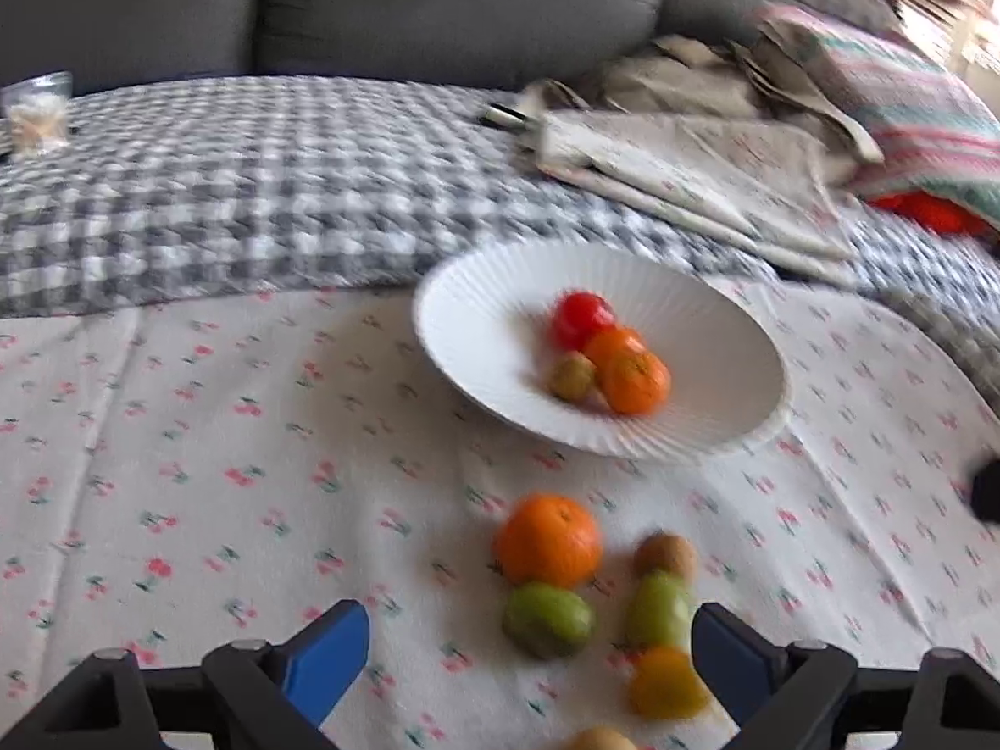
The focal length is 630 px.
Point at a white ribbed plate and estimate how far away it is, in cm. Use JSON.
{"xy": [480, 312], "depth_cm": 37.6}
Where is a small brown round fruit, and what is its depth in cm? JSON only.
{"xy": [668, 552], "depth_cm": 26.9}
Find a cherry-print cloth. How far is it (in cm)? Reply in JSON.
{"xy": [164, 484], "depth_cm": 27.1}
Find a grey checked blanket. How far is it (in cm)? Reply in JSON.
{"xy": [235, 186], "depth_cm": 38.7}
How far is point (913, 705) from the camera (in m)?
0.072
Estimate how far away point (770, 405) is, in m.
0.330
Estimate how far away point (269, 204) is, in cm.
38.8
